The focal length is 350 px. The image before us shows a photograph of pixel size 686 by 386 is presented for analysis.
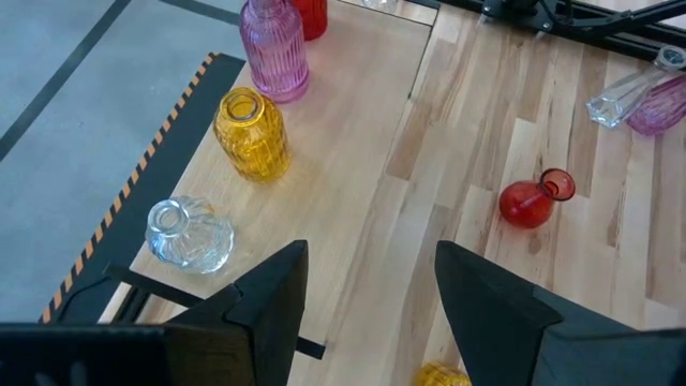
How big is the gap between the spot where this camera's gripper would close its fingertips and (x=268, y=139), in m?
0.22

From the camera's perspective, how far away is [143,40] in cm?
165.5

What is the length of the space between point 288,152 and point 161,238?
145mm

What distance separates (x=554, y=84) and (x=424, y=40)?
31.1 centimetres

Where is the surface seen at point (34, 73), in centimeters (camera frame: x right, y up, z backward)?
(-142.2, 56.1, -157.4)

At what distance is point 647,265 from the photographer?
48.8 centimetres

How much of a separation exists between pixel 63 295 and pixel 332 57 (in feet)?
4.53

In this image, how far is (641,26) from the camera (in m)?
0.58

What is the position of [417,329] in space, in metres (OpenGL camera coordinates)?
(0.094, -0.175, -0.452)

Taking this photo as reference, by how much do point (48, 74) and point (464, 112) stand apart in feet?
6.22

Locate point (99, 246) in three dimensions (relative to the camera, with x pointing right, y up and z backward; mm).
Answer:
(-923, -188, -1289)

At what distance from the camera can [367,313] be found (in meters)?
0.46

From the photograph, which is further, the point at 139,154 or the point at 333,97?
the point at 139,154

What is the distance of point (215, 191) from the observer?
14.00 inches

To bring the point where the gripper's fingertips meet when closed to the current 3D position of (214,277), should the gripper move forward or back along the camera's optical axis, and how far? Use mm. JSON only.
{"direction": "forward", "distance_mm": 215}

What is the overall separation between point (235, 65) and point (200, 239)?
58.50 inches

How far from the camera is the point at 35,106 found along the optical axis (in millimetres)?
1510

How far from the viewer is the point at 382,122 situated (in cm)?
39.0

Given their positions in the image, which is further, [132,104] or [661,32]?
[132,104]

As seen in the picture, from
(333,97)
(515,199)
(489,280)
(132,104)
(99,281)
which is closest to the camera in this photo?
(489,280)

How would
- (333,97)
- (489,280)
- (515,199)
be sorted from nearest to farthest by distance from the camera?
(489,280) → (333,97) → (515,199)

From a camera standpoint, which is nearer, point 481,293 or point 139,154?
point 481,293

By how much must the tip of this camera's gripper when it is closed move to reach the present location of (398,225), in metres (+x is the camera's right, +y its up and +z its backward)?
(0.066, -0.024, -0.392)

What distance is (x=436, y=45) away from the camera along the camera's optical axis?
622mm

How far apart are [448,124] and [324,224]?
0.32 meters

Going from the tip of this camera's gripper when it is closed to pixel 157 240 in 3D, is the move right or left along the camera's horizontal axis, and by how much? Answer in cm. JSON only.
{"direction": "left", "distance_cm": 16.0}

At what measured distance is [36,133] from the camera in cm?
146.3
